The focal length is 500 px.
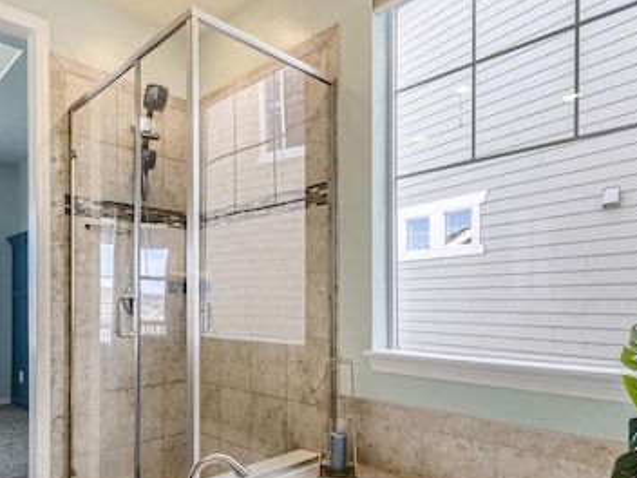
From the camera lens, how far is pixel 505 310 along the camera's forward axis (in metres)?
1.76

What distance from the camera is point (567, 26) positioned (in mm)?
1769

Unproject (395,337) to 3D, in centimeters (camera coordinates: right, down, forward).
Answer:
(31, 42, 205)

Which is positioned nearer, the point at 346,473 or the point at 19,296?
the point at 346,473

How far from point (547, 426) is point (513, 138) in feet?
3.18

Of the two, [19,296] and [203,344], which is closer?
[203,344]

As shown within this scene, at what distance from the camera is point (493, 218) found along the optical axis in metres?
1.84

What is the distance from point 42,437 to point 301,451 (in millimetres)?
1230

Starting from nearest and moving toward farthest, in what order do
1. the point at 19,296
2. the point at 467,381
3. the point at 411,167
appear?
the point at 467,381, the point at 411,167, the point at 19,296

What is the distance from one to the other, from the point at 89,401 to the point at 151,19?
2.07 meters

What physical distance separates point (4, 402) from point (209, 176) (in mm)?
4671

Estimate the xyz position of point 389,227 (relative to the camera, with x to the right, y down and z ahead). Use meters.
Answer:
(0.29, -0.03, 2.12)

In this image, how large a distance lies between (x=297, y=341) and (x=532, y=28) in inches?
57.9

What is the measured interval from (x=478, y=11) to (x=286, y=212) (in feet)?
3.52

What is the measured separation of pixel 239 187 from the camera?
225 cm

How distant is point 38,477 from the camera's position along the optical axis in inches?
84.0

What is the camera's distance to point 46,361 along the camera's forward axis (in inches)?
87.2

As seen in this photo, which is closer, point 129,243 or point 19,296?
point 129,243

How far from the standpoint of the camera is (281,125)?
2.34 metres

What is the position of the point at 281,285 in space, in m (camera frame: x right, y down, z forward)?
(-0.18, 0.22, 2.27)

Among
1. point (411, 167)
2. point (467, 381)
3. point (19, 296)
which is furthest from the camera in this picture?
point (19, 296)

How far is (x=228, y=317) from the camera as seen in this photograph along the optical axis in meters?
2.10

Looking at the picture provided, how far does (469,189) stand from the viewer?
1923 mm
